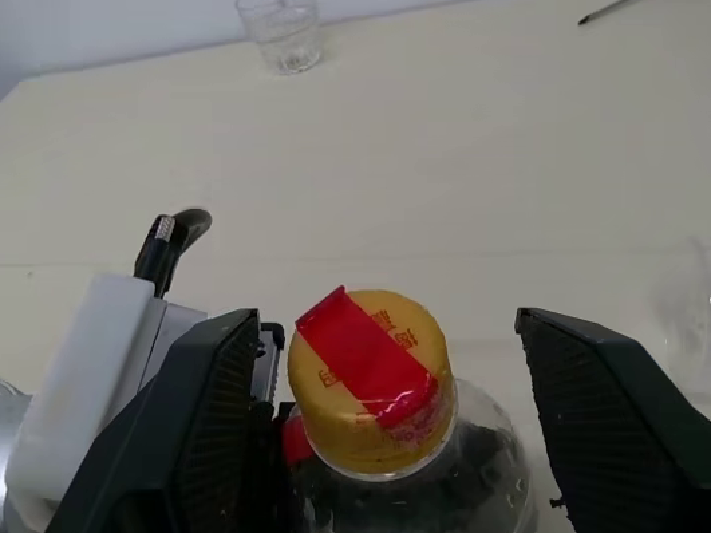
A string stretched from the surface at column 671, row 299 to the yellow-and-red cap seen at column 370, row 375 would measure 246 mm.
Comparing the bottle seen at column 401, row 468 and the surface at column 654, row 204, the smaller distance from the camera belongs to the bottle seen at column 401, row 468.
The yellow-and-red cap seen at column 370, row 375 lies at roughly 90 mm from the camera.
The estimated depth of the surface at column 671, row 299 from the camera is 277 mm.
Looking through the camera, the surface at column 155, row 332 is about 119 mm away.
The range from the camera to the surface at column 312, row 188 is 418 mm.
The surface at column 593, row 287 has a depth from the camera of 295 mm.
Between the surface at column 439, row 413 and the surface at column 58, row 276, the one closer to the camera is the surface at column 439, row 413.
